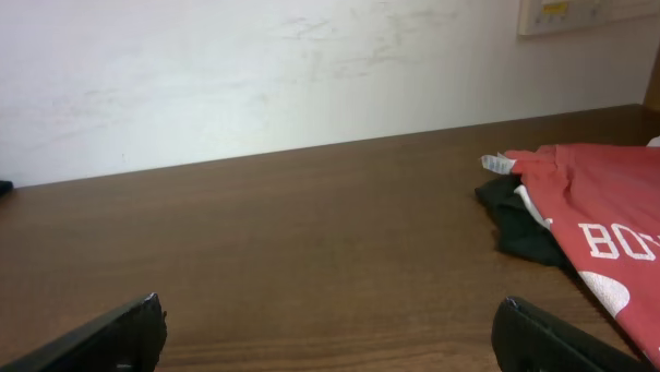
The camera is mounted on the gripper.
Input: Give the depth of point (239, 69) relative to the camera. Give it in cm.
Output: Maybe 55.6 centimeters.
Input: What is the distance between the camera and point (638, 158) in cm?
Output: Depth: 41.5 centimeters.
Input: From where this photo was taken, how far away is point (122, 88) in cm?
Output: Close to 56.1 centimeters.
Input: So how far is point (396, 263) from point (239, 69) in cm?
Output: Roughly 39.2 centimeters in a straight line.
Input: What's the distance from my viewpoint to point (448, 256) in cm?
Output: Somewhere near 34.9 centimeters.
Input: Which object has the greater depth, point (396, 263) or point (537, 327)?
Output: Point (396, 263).
Input: Point (474, 98) is how far from the camera in cm?
Output: 60.1 centimeters, roughly.
